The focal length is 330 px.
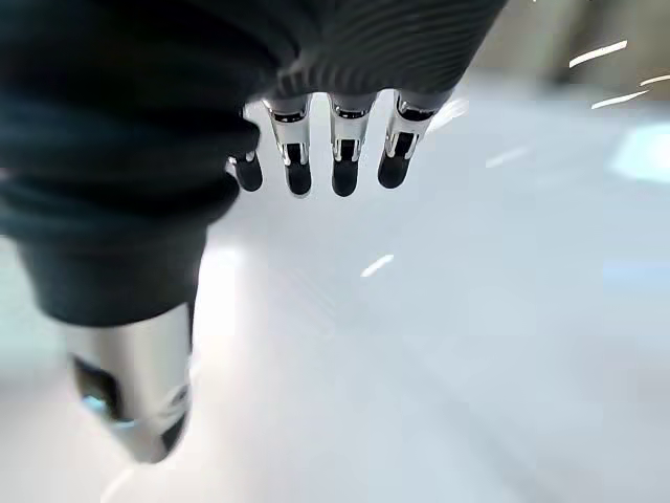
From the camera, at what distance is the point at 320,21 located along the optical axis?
74 millimetres

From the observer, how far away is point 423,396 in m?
0.650

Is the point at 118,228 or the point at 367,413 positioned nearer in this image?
the point at 118,228

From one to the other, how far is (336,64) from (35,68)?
70 millimetres

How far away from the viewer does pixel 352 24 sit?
0.259 feet

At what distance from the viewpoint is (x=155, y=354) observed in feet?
0.262

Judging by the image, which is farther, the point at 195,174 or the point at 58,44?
the point at 195,174

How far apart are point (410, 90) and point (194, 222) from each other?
0.275 ft

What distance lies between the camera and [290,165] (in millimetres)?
190

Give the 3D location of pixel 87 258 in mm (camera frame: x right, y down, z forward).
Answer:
(-40, -2, 56)

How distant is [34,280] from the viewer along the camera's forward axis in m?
0.060

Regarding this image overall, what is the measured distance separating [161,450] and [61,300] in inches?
2.20

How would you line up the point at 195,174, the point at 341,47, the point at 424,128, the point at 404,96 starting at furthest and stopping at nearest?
the point at 424,128 → the point at 404,96 → the point at 341,47 → the point at 195,174

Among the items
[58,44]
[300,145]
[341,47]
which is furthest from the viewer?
[300,145]

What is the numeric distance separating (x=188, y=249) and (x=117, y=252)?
0.015 m

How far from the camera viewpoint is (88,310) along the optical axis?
2.47 inches

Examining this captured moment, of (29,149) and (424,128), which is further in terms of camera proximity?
(424,128)

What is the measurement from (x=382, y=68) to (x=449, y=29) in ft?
0.063

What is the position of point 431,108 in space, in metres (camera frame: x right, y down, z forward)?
(0.044, -0.064, 0.131)

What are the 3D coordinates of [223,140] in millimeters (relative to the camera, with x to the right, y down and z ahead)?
(-19, -25, 66)

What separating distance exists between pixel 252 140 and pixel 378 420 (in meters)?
0.668

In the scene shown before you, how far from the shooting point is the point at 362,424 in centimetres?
64.8

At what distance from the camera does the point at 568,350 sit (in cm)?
59.6
